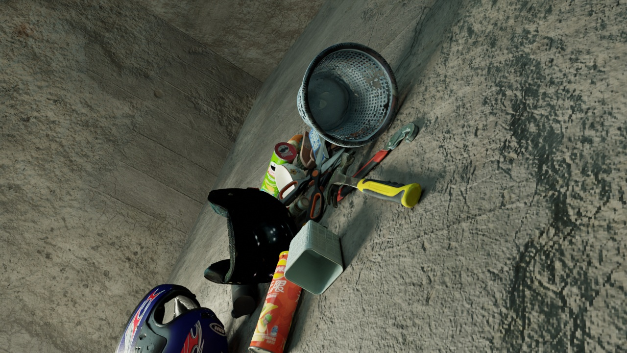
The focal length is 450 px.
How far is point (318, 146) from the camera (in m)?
1.278
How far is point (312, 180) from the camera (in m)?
1.135
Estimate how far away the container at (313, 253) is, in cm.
90.5
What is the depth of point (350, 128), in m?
1.144
